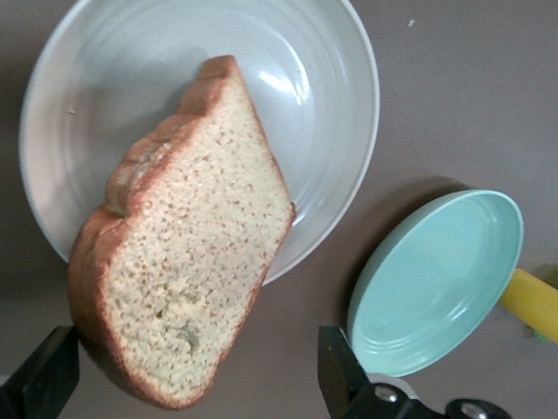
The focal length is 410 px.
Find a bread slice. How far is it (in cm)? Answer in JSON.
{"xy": [171, 259], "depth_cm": 15.1}
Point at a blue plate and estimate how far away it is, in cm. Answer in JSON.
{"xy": [437, 275], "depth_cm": 40.1}
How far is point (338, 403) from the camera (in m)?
0.12
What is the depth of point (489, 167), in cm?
36.7
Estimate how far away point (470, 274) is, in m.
0.42
